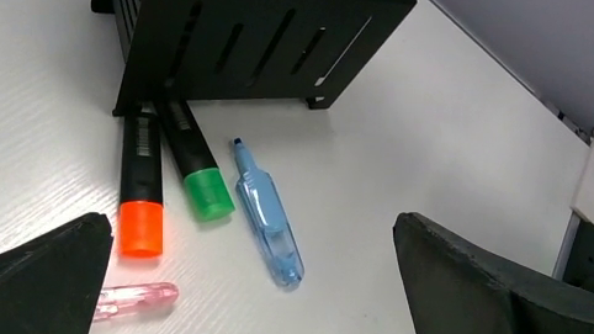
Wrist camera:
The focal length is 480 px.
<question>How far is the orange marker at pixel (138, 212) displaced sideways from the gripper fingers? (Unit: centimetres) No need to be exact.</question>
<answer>left 8</answer>
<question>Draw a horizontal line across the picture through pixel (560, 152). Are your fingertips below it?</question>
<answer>yes</answer>
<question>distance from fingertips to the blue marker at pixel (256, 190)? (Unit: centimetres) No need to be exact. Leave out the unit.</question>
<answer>20</answer>
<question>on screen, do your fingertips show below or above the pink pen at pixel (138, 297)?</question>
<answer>above</answer>
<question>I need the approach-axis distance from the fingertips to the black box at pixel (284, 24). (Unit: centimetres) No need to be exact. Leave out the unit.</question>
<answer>18</answer>
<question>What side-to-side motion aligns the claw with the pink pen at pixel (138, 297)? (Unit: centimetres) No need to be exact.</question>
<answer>left 7</answer>
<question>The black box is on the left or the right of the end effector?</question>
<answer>right</answer>
